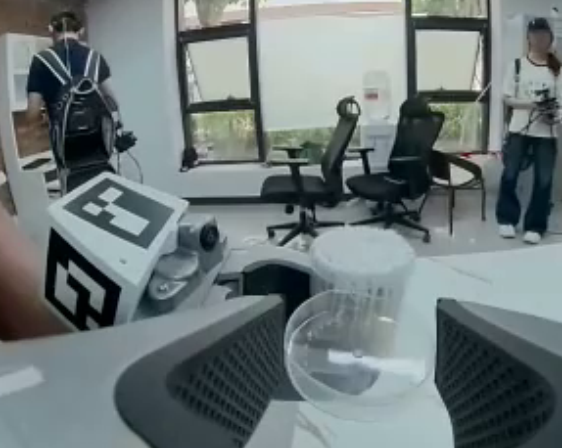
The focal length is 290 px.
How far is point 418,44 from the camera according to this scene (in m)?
2.498

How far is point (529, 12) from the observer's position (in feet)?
5.793

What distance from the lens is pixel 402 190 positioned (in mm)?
2051

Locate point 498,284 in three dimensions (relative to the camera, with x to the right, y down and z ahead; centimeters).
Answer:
(42.9, 14.6, 50.5)

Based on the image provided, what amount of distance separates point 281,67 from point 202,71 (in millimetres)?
939

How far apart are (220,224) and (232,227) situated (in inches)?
6.81

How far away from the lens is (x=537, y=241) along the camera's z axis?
1658 mm

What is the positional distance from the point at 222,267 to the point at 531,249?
0.739 metres

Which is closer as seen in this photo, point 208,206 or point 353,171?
point 353,171

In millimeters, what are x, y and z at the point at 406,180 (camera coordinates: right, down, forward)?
(930, -305, 2061)

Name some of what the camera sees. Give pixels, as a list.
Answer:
- clear lid (359, 355)

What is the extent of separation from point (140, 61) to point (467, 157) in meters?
3.809

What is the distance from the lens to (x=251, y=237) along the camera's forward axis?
2.591 m

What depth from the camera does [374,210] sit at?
2646 millimetres

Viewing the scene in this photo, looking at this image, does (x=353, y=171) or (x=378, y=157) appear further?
(x=353, y=171)

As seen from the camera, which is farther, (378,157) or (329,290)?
(378,157)

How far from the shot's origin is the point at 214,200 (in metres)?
3.396

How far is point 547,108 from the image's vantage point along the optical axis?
1.318 metres
